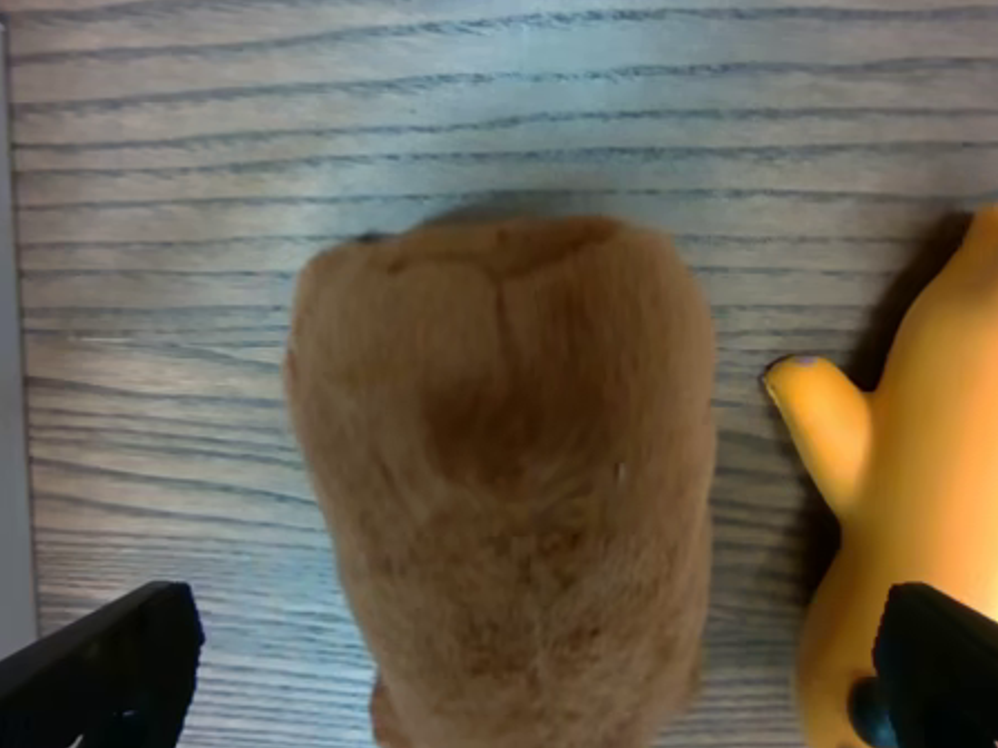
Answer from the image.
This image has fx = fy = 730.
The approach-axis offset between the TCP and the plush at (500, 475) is 1.1cm.
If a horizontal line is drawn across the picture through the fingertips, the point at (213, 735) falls below it.
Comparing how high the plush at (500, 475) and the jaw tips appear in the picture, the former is higher.
